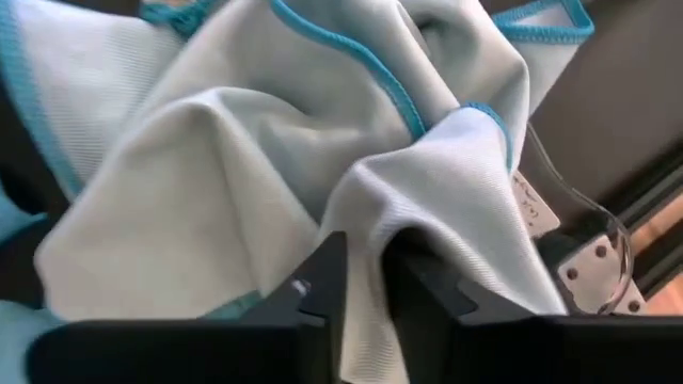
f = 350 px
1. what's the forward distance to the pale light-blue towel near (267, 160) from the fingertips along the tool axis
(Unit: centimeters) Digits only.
2.2
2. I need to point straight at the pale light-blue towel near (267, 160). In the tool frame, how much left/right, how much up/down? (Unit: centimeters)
left: 3.6; up: 2.2
